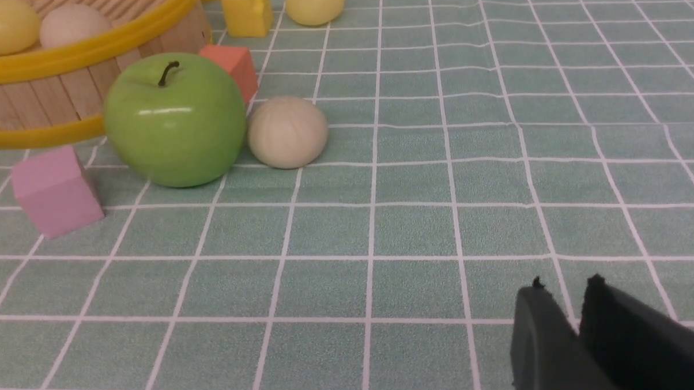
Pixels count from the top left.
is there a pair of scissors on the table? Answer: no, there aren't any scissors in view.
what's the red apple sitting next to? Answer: the apple is green, not red
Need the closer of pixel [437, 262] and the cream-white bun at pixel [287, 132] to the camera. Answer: pixel [437, 262]
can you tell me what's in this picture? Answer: a tabletop with a white grid pattern holds some toy-like food, a few colored blocks and a round wooden-looking container, with dark gripper fingers in the lower right corner.
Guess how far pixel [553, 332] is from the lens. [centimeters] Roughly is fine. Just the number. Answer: 9
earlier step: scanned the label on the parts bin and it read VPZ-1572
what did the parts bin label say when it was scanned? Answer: it said VPZ-1572
